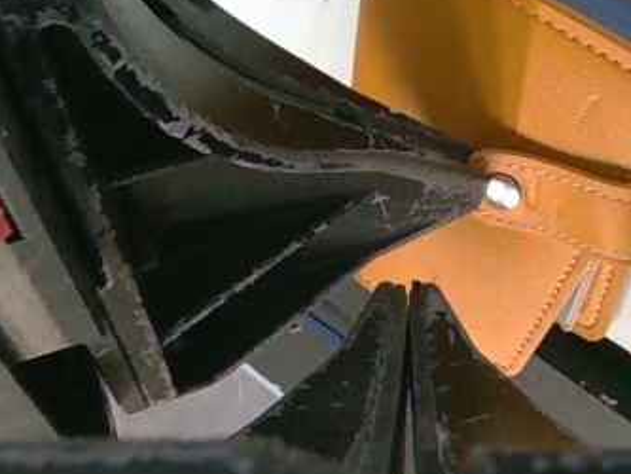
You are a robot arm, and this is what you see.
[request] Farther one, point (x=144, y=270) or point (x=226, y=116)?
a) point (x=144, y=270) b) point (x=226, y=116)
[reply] a) point (x=144, y=270)
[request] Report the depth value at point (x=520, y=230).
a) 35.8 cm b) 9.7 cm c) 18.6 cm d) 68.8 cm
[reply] c) 18.6 cm
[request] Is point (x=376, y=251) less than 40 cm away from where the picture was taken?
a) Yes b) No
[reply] a) Yes
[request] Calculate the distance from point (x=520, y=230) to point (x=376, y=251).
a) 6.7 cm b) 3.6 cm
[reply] b) 3.6 cm
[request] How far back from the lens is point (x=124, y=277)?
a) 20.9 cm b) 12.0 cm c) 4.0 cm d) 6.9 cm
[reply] b) 12.0 cm
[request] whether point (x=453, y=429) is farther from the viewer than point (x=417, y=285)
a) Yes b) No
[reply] b) No
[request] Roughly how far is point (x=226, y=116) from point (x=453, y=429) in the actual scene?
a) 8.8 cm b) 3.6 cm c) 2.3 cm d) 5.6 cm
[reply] d) 5.6 cm
